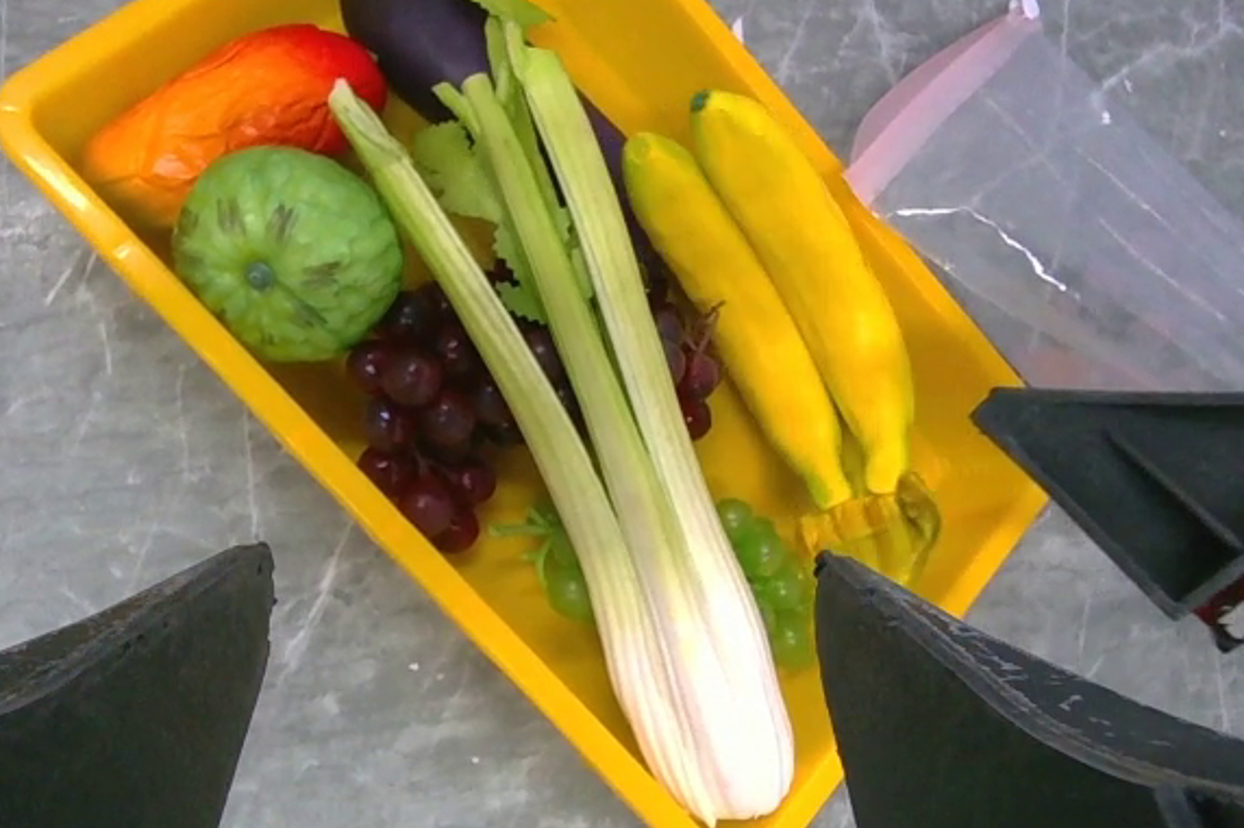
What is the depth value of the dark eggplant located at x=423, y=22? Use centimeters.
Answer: 35.4
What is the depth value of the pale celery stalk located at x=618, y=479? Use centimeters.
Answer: 32.1
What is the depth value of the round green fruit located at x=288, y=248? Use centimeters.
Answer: 29.3
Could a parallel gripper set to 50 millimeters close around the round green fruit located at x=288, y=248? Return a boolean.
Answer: false
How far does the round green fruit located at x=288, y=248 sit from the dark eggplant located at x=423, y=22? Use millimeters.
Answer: 121
